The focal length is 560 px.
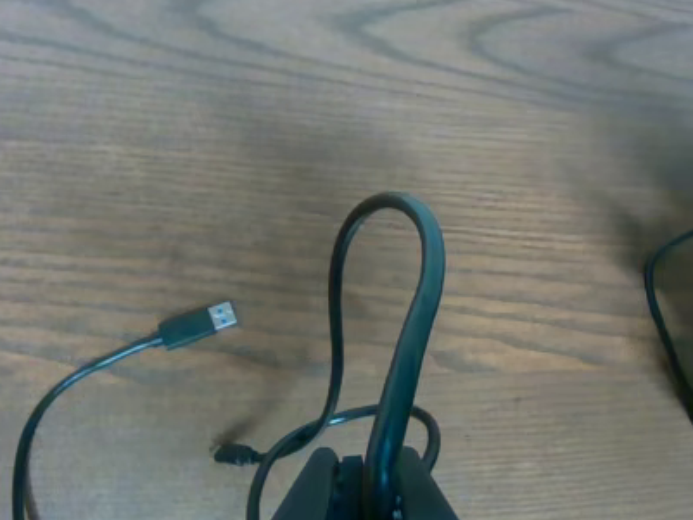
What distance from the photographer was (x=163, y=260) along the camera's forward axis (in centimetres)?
31.7

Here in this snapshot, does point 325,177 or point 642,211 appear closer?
point 325,177

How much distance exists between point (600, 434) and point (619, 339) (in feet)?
0.20

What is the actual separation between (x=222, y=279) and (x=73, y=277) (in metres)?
0.08

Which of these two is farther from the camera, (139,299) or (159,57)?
(159,57)

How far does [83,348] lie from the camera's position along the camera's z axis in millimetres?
292

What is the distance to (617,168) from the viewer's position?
15.59 inches

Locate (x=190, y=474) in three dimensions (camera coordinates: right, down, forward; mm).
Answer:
(-77, 107, 278)

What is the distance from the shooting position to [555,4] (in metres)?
0.45

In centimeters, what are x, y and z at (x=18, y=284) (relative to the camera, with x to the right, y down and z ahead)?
(-17.3, 1.3, 29.9)

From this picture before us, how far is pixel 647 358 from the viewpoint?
1.125 ft

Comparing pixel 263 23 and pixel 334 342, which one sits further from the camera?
pixel 263 23

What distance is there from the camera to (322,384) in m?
0.30

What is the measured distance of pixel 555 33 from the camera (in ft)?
1.43

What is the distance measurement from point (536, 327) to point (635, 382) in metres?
0.07

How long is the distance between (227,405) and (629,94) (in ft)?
1.21

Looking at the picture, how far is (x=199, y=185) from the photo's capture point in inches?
13.29

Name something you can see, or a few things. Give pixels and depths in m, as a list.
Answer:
- small plug [197,322]: 0.304 m
